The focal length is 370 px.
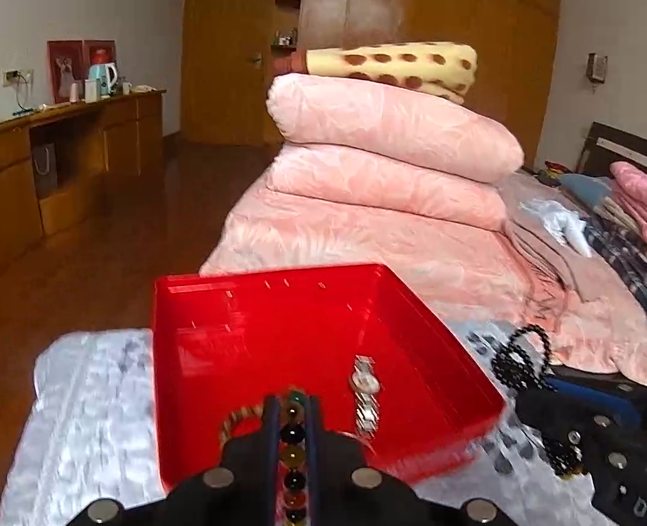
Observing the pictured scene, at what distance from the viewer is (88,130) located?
1752mm

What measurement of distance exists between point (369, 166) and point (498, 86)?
2.863 meters

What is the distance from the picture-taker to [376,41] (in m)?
2.819

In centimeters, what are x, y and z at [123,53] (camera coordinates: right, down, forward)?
(-154.7, -179.4, 238.0)

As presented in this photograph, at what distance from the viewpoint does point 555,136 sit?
107.69 inches

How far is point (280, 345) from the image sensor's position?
370 millimetres

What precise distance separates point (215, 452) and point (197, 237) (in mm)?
1555

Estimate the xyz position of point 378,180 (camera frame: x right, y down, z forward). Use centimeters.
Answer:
(13.4, -20.1, 88.9)

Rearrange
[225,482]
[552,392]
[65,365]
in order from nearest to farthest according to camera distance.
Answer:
1. [225,482]
2. [552,392]
3. [65,365]

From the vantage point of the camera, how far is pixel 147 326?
3.595ft

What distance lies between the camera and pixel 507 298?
0.763m

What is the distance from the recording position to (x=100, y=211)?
181.6cm

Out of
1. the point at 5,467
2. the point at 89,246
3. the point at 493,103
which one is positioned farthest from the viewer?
the point at 493,103

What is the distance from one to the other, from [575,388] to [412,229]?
0.746 meters

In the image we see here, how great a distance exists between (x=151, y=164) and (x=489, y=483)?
2.764 meters

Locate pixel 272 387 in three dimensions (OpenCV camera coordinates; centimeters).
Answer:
(-4.5, 11.1, 31.8)

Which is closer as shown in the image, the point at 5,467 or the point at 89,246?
the point at 5,467

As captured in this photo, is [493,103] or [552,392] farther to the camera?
[493,103]

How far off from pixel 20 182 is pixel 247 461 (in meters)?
1.744

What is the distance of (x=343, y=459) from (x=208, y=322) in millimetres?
314

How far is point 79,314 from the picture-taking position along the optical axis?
3.519 ft

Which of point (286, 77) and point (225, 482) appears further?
point (286, 77)

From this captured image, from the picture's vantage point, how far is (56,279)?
3.987 feet
